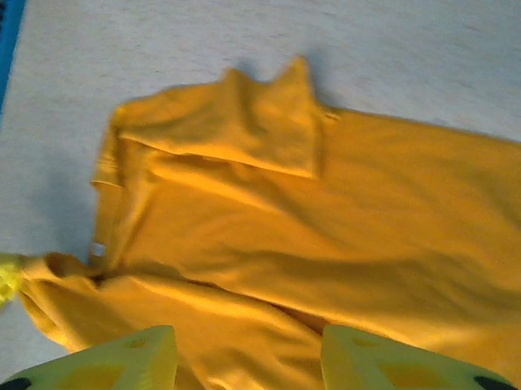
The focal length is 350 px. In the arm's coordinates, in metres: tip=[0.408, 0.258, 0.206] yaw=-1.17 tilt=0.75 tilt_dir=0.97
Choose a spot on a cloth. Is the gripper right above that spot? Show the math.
Cloth: pixel (268, 215)
Going straight down, the gripper lands at: (358, 292)
Gap right in the image ~ -0.073 m
Gap up in the image ~ 0.064 m
Image right, in the arm's axes = (cos(yaw), sin(yaw)) = (cos(-1.17), sin(-1.17)) = (0.390, -0.921)
Image up, in the arm's axes = (-sin(yaw), cos(yaw)) = (0.921, 0.390)
Move = gap right * image right + gap up * image up = -0.073 * (0.390, -0.921) + 0.064 * (0.921, 0.390) = (0.030, 0.092) m
New position = tip + move = (0.408, 0.258) + (0.030, 0.092) = (0.438, 0.350) m
Length of the move = sqrt(0.030**2 + 0.092**2) = 0.097 m
Lined up (within 0.02 m)? 0.097 >= 0.02, so no
